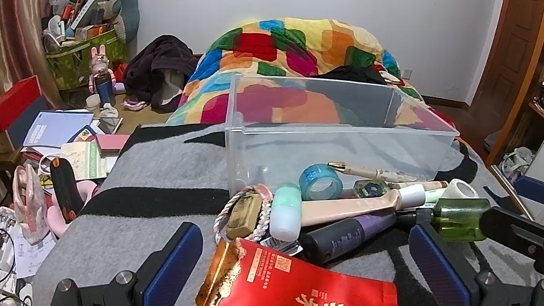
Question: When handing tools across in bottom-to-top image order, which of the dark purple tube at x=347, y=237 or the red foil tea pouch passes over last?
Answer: The dark purple tube

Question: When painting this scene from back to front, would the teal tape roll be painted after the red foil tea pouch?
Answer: No

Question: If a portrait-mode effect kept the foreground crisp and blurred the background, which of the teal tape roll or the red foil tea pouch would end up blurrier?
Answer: The teal tape roll

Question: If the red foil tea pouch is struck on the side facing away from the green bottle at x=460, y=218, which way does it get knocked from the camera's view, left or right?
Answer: Right

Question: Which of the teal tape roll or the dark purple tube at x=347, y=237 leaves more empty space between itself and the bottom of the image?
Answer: The teal tape roll

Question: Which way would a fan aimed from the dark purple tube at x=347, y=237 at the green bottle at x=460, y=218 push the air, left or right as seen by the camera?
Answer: Right

